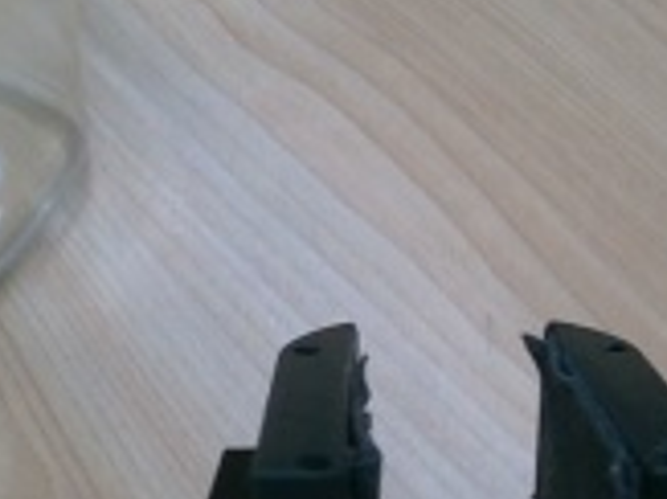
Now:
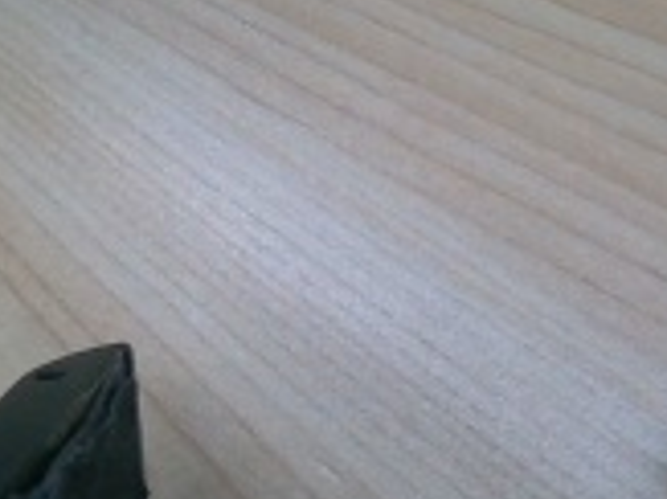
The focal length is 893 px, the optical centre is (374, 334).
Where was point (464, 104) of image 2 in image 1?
out of view
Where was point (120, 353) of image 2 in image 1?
on the gripper
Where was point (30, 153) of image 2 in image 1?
[167, 484]
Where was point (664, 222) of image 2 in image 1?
out of view
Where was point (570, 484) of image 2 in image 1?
out of view
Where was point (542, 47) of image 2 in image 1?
hidden
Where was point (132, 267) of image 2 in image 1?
out of view
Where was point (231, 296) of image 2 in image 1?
out of view
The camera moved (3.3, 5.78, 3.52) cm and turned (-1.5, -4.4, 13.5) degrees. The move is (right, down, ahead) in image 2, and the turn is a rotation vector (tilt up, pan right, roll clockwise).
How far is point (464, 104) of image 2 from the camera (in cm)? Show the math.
In image 1: out of view, so can't triangulate
Depth ~ 13.9 cm
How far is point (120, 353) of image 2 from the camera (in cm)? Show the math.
In image 1: it moves with the camera, so can't triangulate
Depth ~ 8.9 cm
